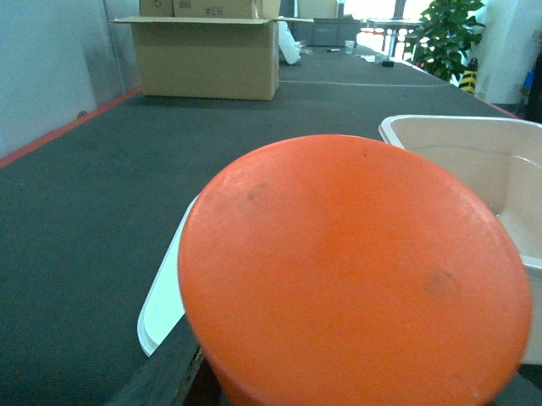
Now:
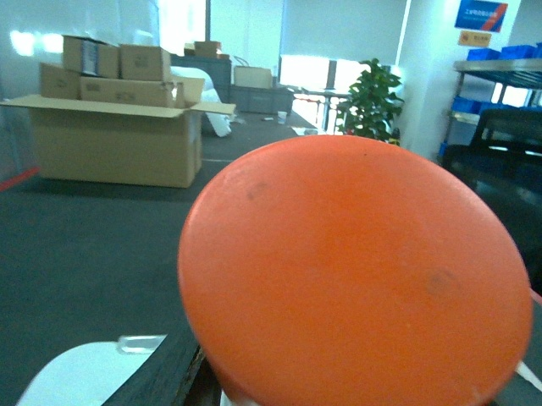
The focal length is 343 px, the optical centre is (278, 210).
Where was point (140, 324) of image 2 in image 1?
hidden
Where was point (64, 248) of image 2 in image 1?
[179, 138]
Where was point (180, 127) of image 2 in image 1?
[265, 38]
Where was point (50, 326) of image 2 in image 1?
[185, 182]
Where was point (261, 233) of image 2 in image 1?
moved
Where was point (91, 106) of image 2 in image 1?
[187, 19]
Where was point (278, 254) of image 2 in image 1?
moved
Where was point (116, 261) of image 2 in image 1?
[223, 147]
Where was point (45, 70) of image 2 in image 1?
out of view
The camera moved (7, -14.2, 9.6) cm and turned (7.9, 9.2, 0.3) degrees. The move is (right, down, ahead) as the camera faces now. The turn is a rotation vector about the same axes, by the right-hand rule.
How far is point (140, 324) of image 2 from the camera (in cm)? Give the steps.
Same point in image 1: hidden, so can't triangulate
Depth by eye ~ 53.5 cm
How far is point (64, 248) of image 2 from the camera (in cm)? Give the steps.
Same point in image 1: (179, 138)
Lens distortion: small
Without the rotation = (179, 138) rotated by (-7.9, -9.2, -0.3) degrees = (118, 184)
Shift in y = 184 - 248 = -64 px
Pixels from centre = 184 - 210 = -26 px
Depth = (focal length * move down - pixels from centre * move ahead) / shift = (343 * (-14.2) - (-26) * 9.6) / (-64) = (-4870.6 - (-249.6)) / (-64) = -4621 / (-64) = 72.2 cm
